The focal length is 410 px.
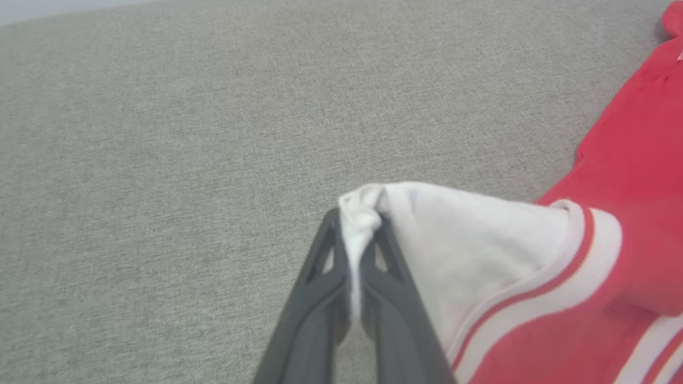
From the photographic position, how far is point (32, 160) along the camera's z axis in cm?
25.5

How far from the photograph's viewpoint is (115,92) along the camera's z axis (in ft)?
0.960

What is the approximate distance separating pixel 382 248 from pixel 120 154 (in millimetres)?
218

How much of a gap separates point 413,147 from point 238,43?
0.176 metres

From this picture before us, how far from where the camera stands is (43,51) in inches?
13.62

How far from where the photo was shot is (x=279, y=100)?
0.275m

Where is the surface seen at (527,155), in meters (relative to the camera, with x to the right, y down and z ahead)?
(0.111, -0.022, 0.233)

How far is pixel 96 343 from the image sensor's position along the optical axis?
7.22 inches

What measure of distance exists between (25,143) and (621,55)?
16.50 inches

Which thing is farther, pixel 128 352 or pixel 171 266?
pixel 171 266

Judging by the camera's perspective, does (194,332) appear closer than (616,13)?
Yes

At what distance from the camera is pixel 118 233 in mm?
216

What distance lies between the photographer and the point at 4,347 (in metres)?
0.184

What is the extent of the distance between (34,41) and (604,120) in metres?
0.454

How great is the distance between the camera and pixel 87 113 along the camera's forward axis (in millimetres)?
279

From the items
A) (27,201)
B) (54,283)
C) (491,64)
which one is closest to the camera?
(54,283)

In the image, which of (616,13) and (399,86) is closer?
(399,86)

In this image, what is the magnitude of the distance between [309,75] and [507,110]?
13.8 cm

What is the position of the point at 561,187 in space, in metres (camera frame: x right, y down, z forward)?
(0.120, -0.003, 0.213)

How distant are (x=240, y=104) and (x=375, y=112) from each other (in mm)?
90

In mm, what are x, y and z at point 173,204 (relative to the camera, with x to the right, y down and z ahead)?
(-89, 7, 225)

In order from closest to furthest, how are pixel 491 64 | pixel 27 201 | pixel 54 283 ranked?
pixel 54 283 → pixel 27 201 → pixel 491 64

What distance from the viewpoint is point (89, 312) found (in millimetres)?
191
